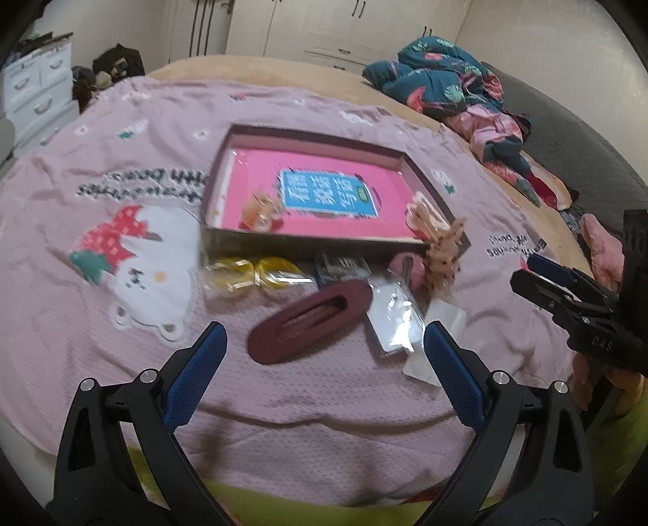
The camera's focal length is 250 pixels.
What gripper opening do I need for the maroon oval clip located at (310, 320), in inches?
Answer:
1.3 inches.
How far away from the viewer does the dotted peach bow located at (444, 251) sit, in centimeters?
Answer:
20.7 centimeters.
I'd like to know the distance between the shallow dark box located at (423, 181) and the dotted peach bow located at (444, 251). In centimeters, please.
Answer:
20.7 centimeters.
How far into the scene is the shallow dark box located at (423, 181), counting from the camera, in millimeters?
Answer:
369 millimeters.
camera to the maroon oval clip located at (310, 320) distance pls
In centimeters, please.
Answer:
18.2 centimeters.
